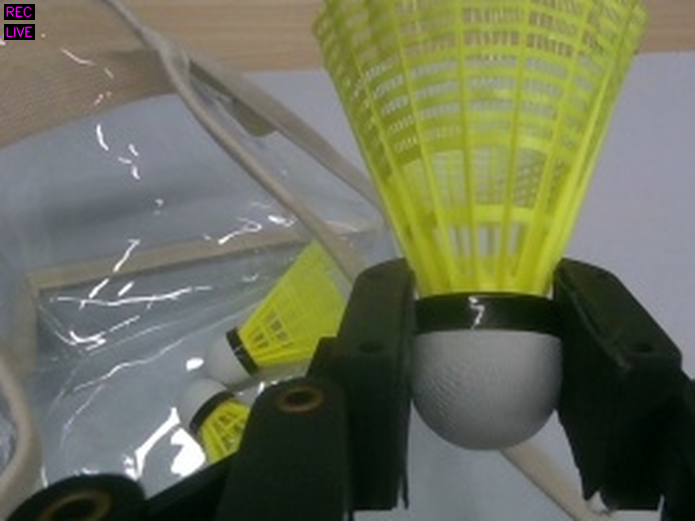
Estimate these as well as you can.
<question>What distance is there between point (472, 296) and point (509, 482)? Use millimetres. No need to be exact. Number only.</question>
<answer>263</answer>
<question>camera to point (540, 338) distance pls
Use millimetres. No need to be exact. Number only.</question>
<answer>92</answer>
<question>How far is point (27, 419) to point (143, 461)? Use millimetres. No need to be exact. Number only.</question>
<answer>176</answer>
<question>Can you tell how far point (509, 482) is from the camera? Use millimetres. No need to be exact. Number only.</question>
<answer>315</answer>
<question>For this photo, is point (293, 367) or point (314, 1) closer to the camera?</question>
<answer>point (293, 367)</answer>
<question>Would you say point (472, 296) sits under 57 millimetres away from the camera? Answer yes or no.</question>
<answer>no</answer>
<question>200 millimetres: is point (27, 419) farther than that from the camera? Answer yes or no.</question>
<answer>no</answer>
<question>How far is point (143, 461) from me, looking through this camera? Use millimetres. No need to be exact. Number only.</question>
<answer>294</answer>
